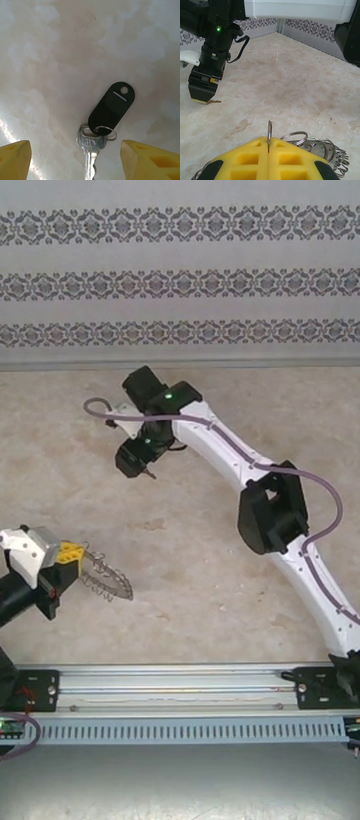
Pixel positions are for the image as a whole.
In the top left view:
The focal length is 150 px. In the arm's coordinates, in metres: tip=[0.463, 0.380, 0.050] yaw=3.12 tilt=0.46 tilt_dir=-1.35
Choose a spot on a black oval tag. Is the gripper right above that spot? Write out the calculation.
Black oval tag: at (111, 108)
Where the gripper would land: (80, 132)
Gap right in the picture ≈ 0.027 m
Gap up in the picture ≈ 0.021 m
Picture right, in the arm's axes = (cos(yaw), sin(yaw)) = (cos(3.12), sin(3.12)) = (-1.000, 0.022)
Picture up, in the arm's axes = (-sin(yaw), cos(yaw)) = (-0.022, -1.000)
Move = gap right · picture right + gap up · picture up = 0.027 · (-1.000, 0.022) + 0.021 · (-0.022, -1.000) = (-0.027, -0.020) m
Target = tip + move = (0.463, 0.380) + (-0.027, -0.020) = (0.436, 0.360) m
Length of the move = √((-0.027)² + (-0.020)²) = 0.034 m
Lined up (within 0.02 m)? 0.034 ≥ 0.02, so no
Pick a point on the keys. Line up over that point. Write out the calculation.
Keys: at (90, 143)
Where the gripper would land: (80, 132)
Gap right in the picture ≈ 0.009 m
Gap up in the picture ≈ -0.010 m
Picture right, in the arm's axes = (cos(yaw), sin(yaw)) = (cos(3.12), sin(3.12)) = (-1.000, 0.022)
Picture up, in the arm's axes = (-sin(yaw), cos(yaw)) = (-0.022, -1.000)
Move = gap right · picture right + gap up · picture up = 0.009 · (-1.000, 0.022) + (-0.010) · (-0.022, -1.000) = (-0.009, 0.010) m
Target = tip + move = (0.463, 0.380) + (-0.009, 0.010) = (0.454, 0.390) m
Length of the move = √((-0.009)² + 0.010²) = 0.013 m
Lined up already (within 0.02 m)? 0.013 < 0.02, so yes
